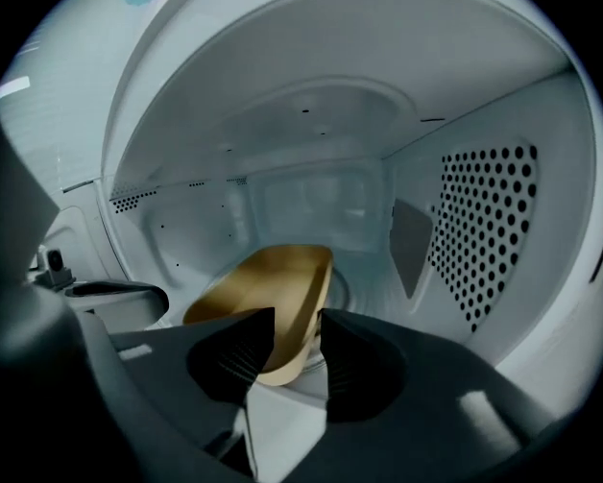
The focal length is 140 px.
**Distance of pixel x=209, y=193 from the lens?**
9.0 inches

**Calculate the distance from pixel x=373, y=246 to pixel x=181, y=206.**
13.0 inches

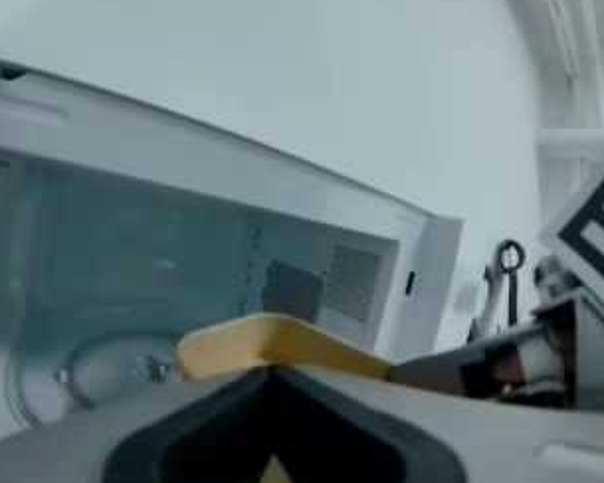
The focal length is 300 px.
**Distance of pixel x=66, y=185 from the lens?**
11.1 inches

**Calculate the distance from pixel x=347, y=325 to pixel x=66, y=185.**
13.9 inches

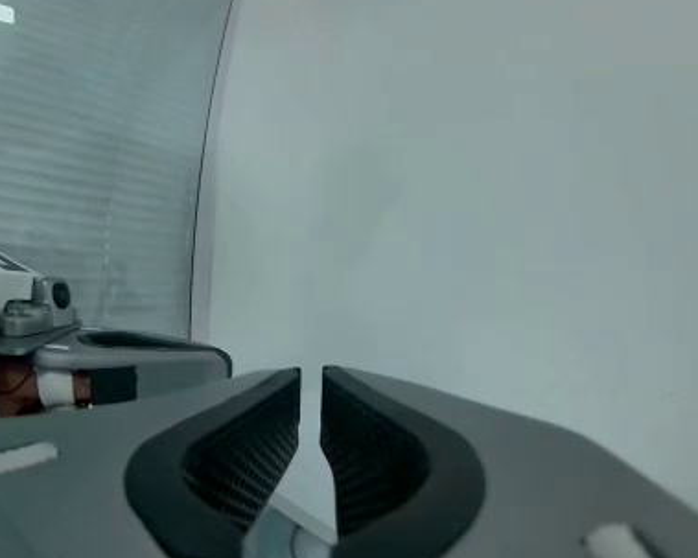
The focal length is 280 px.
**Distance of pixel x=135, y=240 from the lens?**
17.9 inches

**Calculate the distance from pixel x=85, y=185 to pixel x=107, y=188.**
1.7 inches

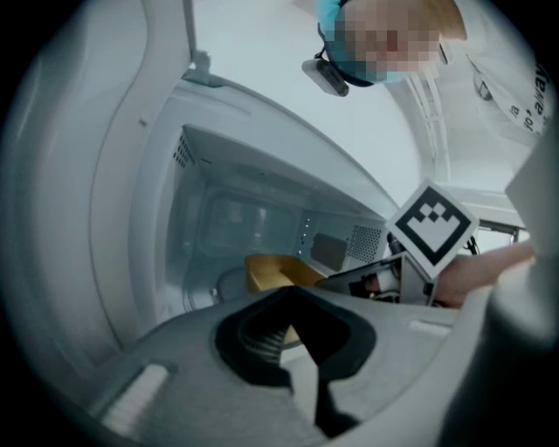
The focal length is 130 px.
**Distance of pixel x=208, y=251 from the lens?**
11.5 inches

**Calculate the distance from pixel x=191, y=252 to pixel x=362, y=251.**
14.0 inches

